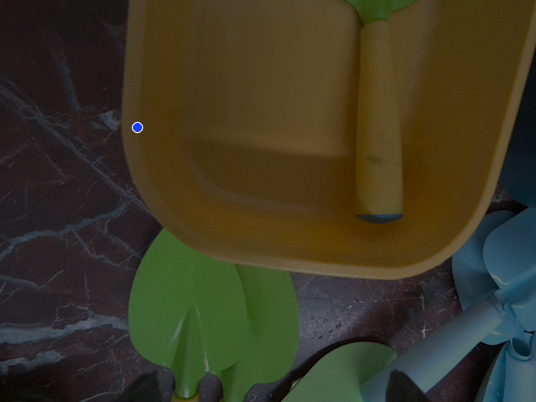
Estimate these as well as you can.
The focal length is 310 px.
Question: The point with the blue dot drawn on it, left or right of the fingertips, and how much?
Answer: Left by 0.049 metres

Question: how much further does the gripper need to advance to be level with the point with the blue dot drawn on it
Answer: 0.051 metres

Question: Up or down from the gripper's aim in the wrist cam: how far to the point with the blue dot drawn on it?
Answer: Up by 0.063 metres

